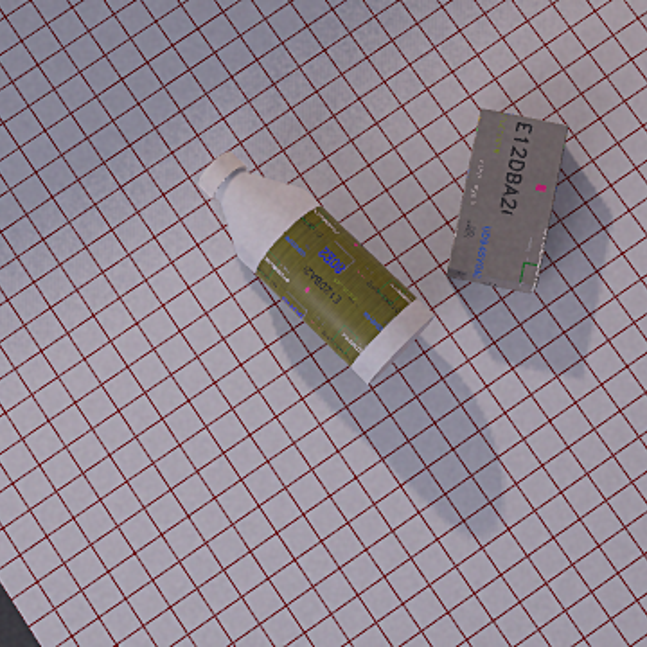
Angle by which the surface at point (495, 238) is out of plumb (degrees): 90°
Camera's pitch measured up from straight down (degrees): 7°
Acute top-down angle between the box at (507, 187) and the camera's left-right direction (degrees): 78°
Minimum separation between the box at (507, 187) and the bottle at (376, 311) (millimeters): 26 millimetres
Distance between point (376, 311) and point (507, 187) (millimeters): 119 millimetres
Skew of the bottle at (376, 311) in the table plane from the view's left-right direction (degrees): 45°
